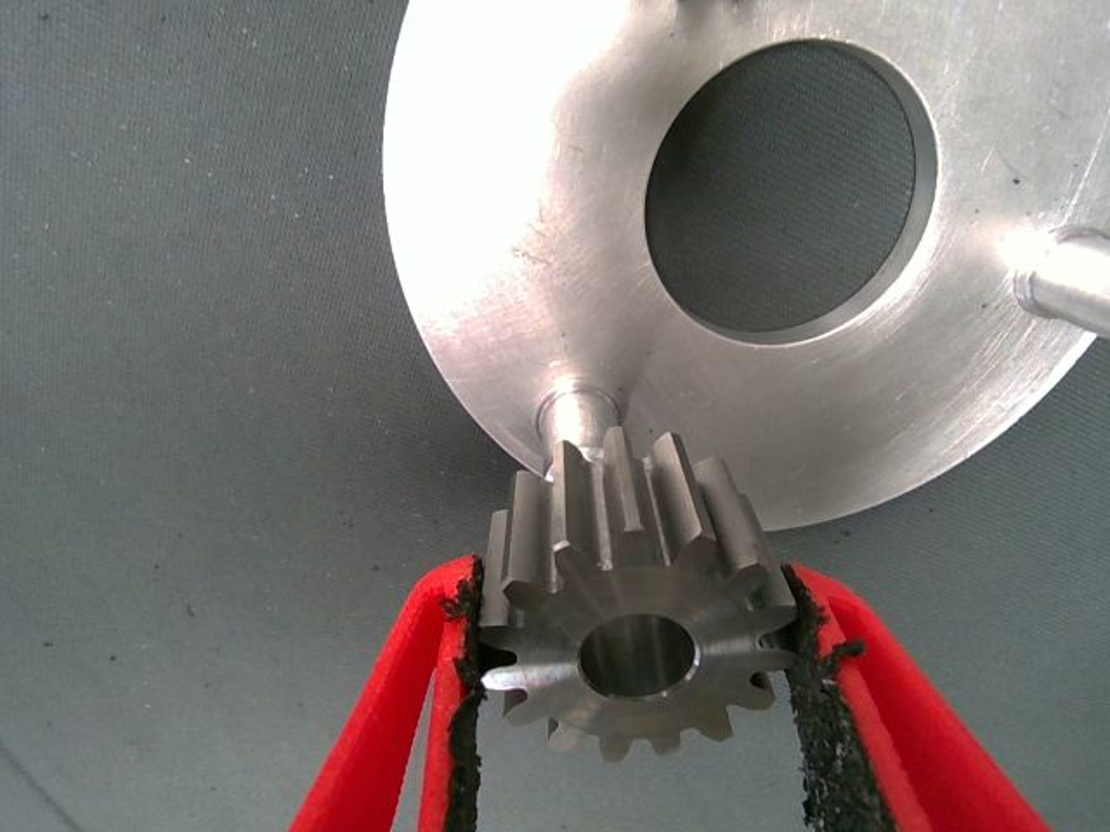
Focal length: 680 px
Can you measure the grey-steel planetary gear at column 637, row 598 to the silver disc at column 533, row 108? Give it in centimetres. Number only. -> 8
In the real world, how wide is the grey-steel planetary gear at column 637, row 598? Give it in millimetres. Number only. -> 38
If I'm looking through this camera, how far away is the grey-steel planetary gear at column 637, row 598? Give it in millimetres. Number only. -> 80
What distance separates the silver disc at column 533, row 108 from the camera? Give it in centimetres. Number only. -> 11
